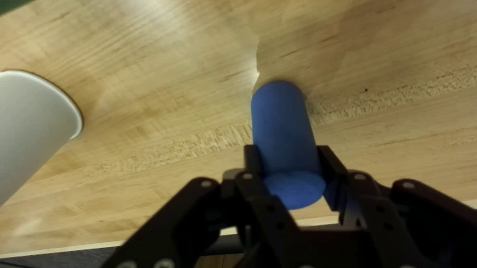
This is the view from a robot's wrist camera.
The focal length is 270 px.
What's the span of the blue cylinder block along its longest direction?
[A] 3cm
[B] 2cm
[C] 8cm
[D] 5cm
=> [C]
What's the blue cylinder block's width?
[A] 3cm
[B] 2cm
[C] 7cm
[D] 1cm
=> [A]
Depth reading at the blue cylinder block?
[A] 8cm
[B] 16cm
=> [B]
